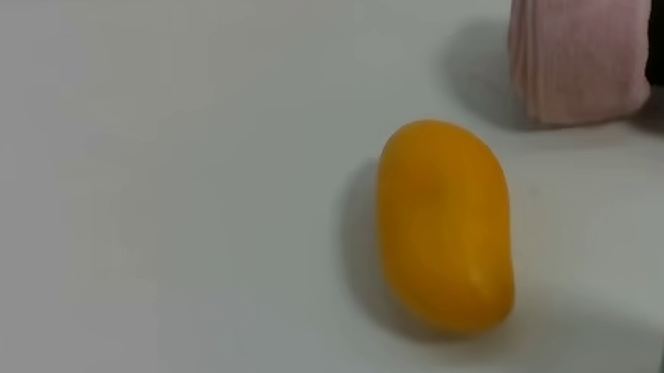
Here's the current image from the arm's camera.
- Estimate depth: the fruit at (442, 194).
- Roughly 452 millimetres
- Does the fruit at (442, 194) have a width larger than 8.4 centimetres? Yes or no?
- No
